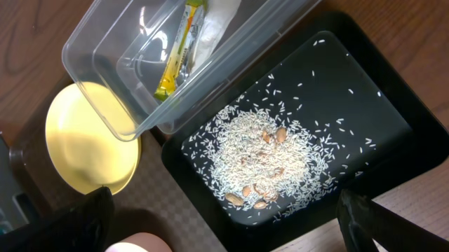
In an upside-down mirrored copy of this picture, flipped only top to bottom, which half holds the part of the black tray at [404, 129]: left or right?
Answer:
right
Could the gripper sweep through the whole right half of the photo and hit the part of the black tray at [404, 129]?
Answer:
yes
